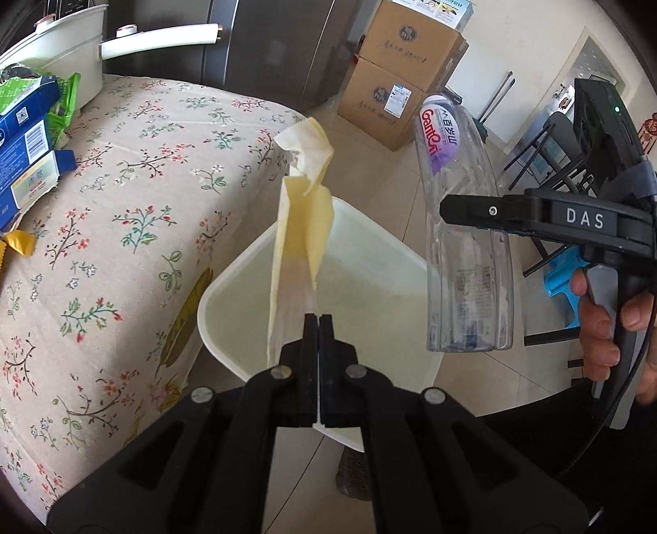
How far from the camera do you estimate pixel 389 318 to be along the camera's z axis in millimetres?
345

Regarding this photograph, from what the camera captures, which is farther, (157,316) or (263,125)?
(263,125)

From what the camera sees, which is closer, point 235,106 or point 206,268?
point 206,268

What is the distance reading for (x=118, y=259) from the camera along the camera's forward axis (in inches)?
5.38

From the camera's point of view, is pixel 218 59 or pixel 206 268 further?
pixel 218 59

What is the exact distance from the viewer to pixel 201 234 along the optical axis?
178 mm

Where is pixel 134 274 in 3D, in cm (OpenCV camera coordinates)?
(-12.2, 1.0, 13.7)

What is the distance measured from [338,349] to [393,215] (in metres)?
0.701

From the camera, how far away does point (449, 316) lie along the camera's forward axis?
0.448 ft

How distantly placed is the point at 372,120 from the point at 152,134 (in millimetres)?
937

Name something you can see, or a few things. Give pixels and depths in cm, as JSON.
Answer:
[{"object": "yellow pouch", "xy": [302, 230], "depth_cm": 12.0}, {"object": "white bin", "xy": [382, 288], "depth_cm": 34.4}, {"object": "bottle", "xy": [464, 230], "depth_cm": 13.9}]

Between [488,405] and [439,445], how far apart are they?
0.721 m

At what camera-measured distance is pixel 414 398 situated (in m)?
0.068

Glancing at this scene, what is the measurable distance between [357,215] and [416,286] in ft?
0.387

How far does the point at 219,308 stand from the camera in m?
0.207

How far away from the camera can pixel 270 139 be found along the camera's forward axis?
25.2 centimetres

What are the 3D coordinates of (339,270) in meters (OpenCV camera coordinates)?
(0.032, 0.018, 0.370)

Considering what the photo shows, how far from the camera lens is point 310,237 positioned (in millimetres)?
123
